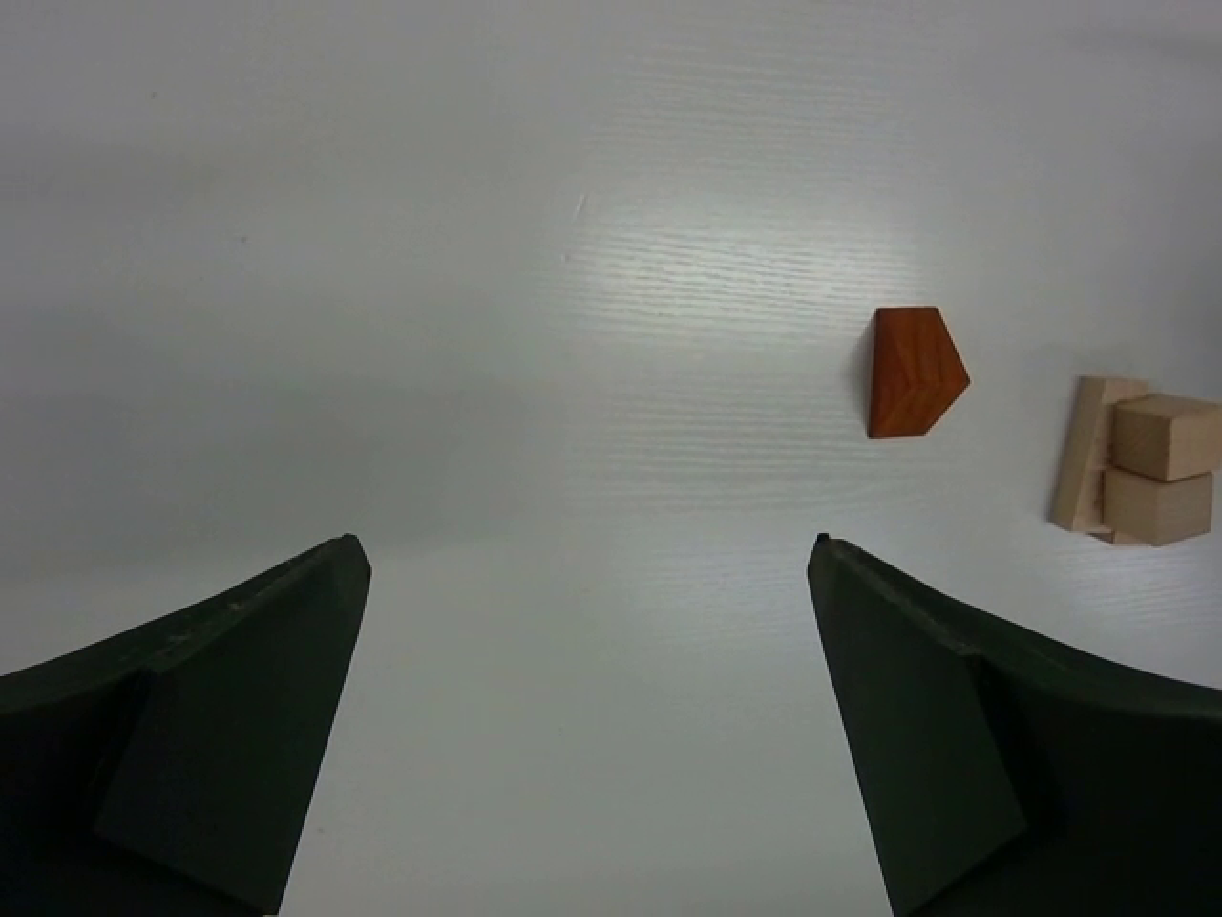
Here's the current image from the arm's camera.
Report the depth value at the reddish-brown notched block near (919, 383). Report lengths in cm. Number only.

30.7

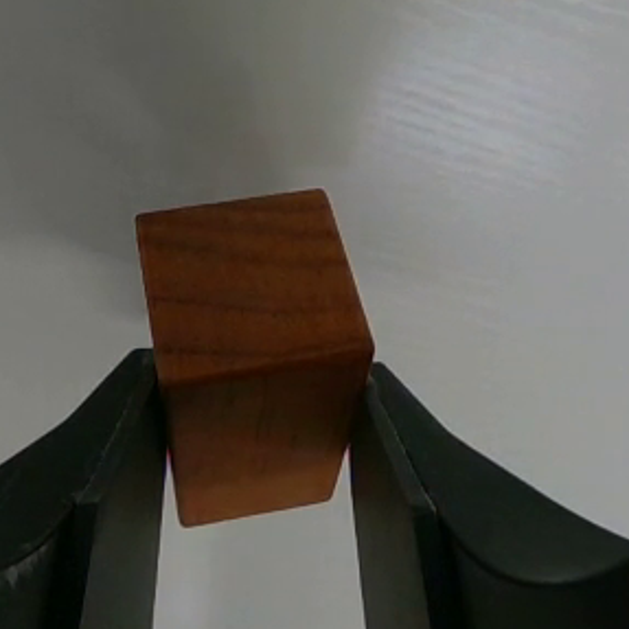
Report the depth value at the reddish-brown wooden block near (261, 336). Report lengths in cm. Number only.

11.6

